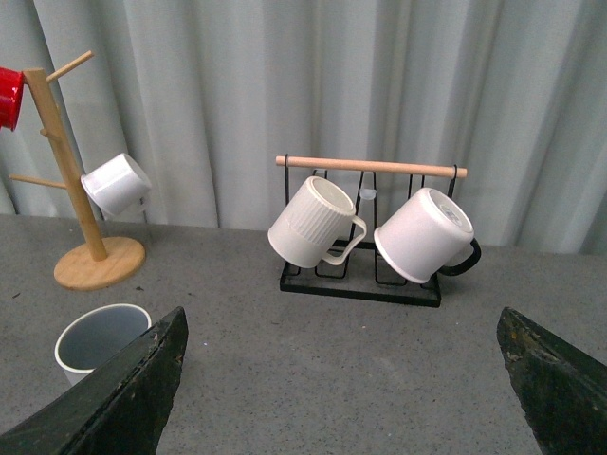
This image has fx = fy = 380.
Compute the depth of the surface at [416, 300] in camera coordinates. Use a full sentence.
In camera coordinates, the surface at [416, 300] has a depth of 51.3 cm.
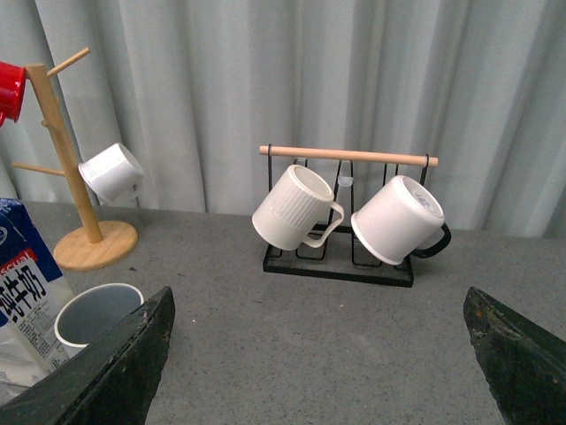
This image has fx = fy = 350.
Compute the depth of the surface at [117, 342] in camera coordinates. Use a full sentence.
In camera coordinates, the surface at [117, 342] has a depth of 7.4 cm.
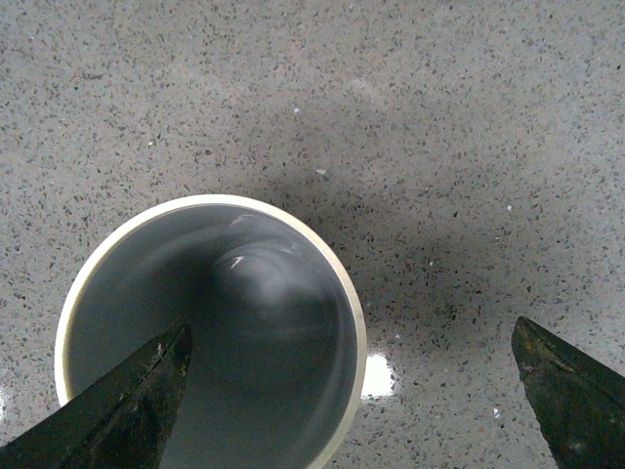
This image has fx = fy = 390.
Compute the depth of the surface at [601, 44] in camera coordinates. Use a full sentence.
In camera coordinates, the surface at [601, 44] has a depth of 20.8 cm.
